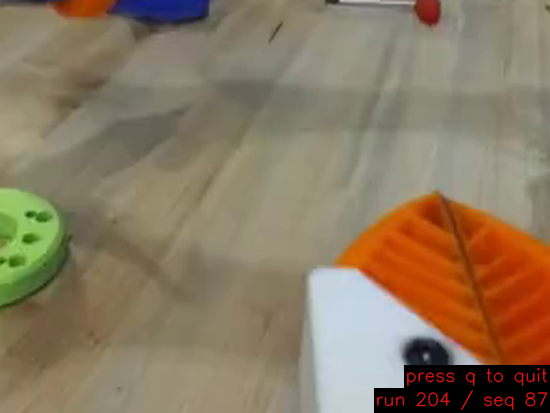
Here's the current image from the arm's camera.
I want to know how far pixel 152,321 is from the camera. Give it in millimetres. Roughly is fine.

The range from the camera to pixel 152,321 is 369 mm.

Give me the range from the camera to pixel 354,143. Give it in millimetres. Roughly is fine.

From where the picture was taken, pixel 354,143 is about 520 mm away.

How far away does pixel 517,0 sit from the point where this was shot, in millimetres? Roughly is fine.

The camera depth at pixel 517,0 is 783 mm.

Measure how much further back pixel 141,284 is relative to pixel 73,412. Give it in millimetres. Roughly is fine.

The distance from the camera to pixel 141,284 exceeds that to pixel 73,412 by 68 mm.

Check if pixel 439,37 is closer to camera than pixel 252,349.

No.

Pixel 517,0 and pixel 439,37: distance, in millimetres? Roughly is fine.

The straight-line distance between pixel 517,0 and pixel 439,37 is 163 mm.

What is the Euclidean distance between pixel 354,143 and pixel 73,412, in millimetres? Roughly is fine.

Pixel 354,143 and pixel 73,412 sit about 292 mm from each other.

